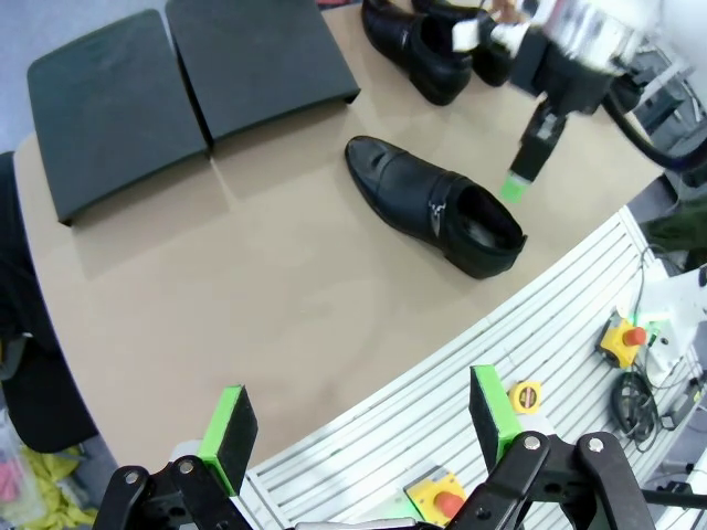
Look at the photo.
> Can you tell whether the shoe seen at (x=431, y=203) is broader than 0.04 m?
yes
